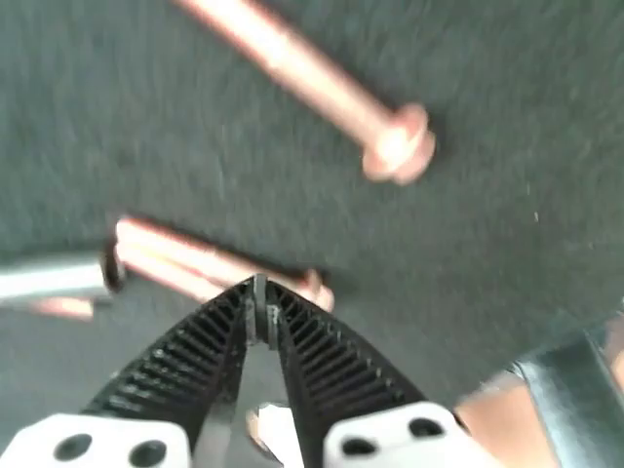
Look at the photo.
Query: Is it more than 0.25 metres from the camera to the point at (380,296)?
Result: no
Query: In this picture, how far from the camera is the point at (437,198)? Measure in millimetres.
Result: 148 millimetres
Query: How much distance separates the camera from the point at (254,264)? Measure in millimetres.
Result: 169 millimetres
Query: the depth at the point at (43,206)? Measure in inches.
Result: 5.9 inches
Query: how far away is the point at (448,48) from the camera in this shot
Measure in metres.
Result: 0.114 metres
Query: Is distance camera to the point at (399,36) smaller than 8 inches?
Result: yes
